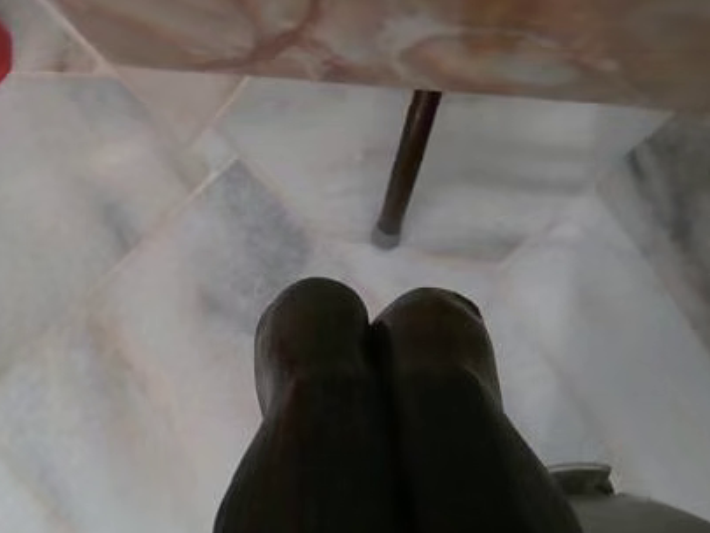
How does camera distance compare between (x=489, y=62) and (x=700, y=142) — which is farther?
(x=700, y=142)

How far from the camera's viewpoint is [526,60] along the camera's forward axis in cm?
36.8

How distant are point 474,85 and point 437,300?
1.073ft

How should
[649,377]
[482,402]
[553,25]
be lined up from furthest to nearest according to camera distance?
[649,377] > [553,25] > [482,402]

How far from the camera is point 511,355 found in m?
0.65

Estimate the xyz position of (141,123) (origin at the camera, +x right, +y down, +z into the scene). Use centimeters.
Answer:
(-20.9, -13.9, 68.0)

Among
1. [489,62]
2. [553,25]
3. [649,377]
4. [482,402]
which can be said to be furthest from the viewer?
[649,377]

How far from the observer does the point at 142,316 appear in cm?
65.9

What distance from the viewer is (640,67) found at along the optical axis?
0.36m

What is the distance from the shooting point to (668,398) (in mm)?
638

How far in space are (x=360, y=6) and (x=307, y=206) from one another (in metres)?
0.34

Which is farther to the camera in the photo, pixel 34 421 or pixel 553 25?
pixel 34 421

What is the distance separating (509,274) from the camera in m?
0.65

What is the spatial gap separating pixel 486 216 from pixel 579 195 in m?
0.09

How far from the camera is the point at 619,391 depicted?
25.18 inches

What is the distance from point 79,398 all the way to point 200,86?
12.66 inches

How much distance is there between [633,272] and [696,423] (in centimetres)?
14.5

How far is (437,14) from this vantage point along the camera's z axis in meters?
0.33

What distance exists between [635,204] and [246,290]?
0.37m

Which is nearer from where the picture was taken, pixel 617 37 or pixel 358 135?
pixel 617 37

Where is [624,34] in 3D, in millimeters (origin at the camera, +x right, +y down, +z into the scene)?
(124, -107, 336)

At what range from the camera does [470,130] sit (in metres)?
0.67

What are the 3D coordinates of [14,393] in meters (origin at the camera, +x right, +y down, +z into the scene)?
(-0.328, 0.122, 0.654)
